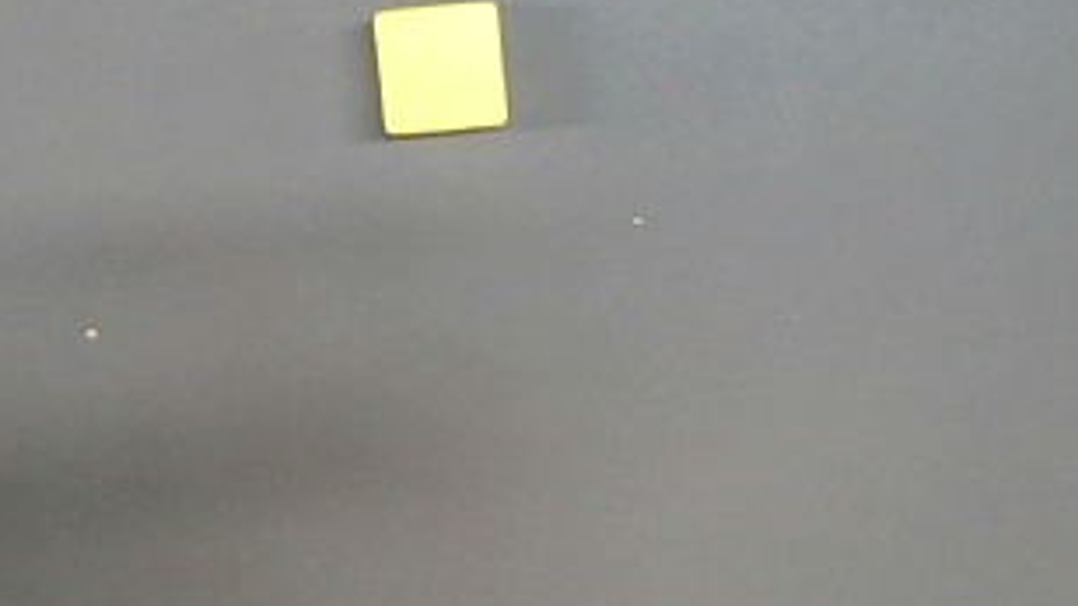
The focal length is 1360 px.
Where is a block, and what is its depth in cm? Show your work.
Location: (442, 71)
Edge pixels: (434, 4), (447, 129)
Apparent span = √((447 - 434)² + (129 - 4)²) = 126 px
Physical span ≈ 5.0 cm
Depth = focal length · physical span / apparent span = 1360 · 5.0 / 126 = 54.0 cm
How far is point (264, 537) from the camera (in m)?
0.611
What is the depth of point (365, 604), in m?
0.614
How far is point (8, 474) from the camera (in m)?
0.611
